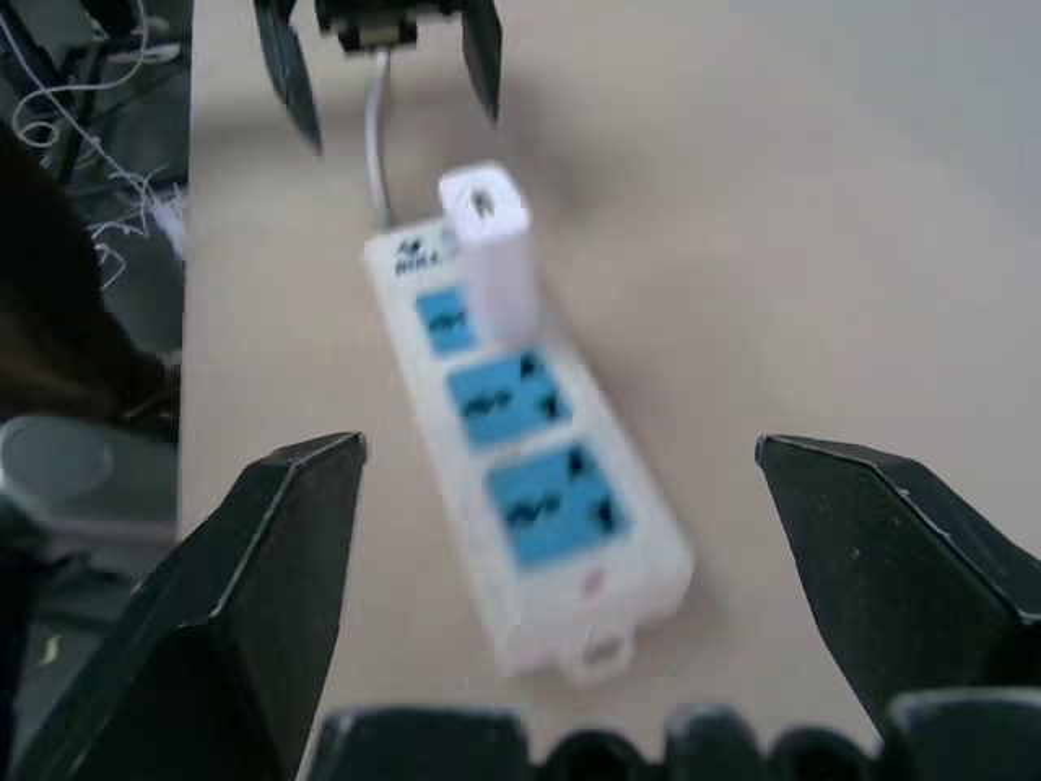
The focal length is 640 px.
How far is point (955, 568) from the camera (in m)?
0.06
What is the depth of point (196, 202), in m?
0.37
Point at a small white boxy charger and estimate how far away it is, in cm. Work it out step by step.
Pixel: (482, 202)
Edge pixels: (475, 164), (518, 343)
Size in the image = sqrt((518 - 475)^2 + (343 - 164)^2) = 184 px
Physical size: about 6.1 cm
Depth = focal length * physical size / size in the image = 640 * 6.1 / 184 = 21.2 cm
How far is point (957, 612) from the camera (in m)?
0.06
